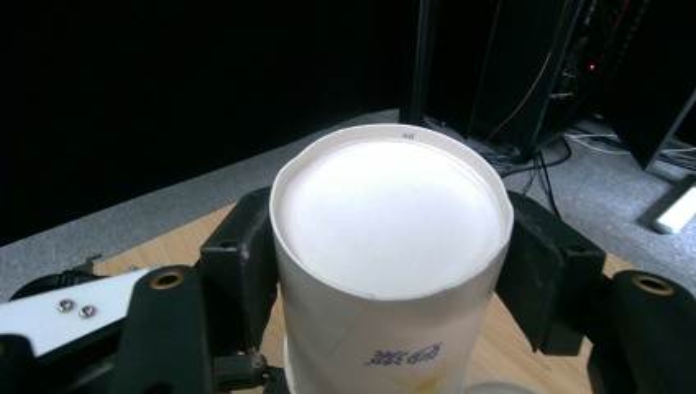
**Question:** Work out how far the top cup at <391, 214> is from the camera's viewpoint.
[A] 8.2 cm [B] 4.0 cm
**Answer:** [A]

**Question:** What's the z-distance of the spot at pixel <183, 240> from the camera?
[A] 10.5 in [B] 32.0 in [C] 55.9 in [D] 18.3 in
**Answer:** [D]

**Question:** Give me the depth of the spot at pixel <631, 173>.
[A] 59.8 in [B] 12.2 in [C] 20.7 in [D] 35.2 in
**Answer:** [A]

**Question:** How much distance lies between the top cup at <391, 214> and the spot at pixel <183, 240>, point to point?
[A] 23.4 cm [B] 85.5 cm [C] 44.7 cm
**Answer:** [C]

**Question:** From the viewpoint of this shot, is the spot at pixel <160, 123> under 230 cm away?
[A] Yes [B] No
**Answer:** [A]

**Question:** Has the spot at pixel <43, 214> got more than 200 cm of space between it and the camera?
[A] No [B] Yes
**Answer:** [A]

